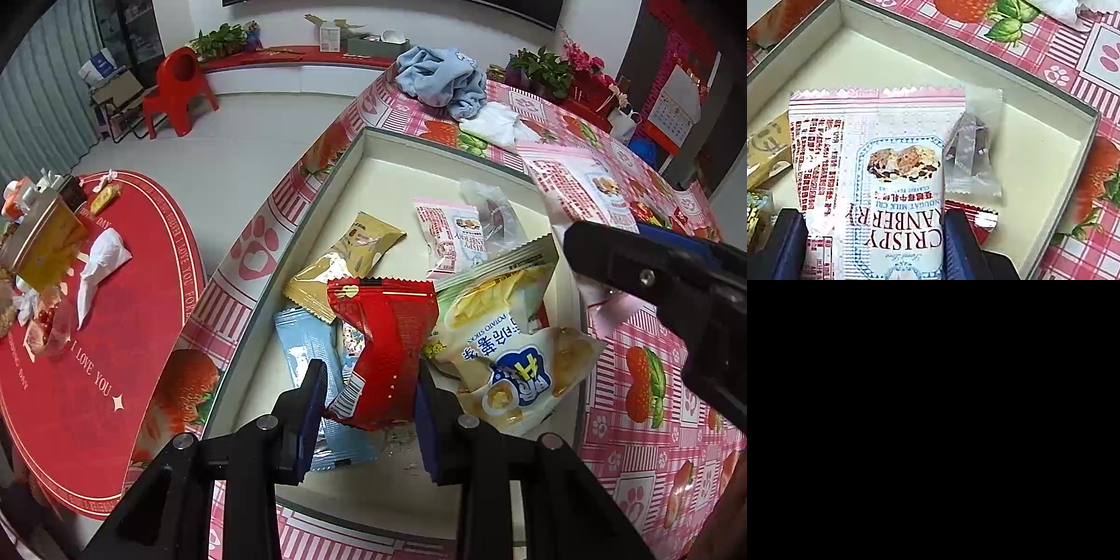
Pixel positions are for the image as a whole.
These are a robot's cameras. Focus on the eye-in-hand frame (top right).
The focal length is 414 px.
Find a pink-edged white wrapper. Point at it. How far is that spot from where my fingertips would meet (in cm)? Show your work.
Where the fingertips would meet: at (876, 227), depth ~ 12.9 cm
Pink-edged white wrapper: at (876, 191), depth ~ 11.5 cm
Ahead = object depth - fingertip depth = 11.5 - 12.9 = -1.4 cm
Right of the fingertips ~ 0.0 cm
Down from the fingertips ~ -1.4 cm
Total distance = sqrt(ahead**2 + right**2 + down**2) = sqrt((-1.4)**2 + 0.0**2 + (-1.4)**2) = 2.0 cm
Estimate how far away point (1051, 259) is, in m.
0.22
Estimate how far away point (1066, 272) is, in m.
0.21
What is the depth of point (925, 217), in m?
0.11
